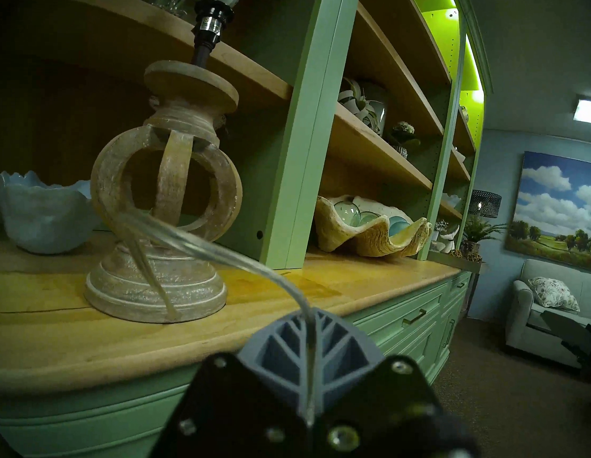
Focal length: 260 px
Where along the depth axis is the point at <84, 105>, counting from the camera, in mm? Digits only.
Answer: 422
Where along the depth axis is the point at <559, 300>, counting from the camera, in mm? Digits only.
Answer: 1783
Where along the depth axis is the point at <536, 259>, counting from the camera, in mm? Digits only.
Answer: 2458
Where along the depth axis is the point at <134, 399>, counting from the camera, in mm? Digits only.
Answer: 180
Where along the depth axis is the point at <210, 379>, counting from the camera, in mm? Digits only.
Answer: 70
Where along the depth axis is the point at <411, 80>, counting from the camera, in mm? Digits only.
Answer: 762
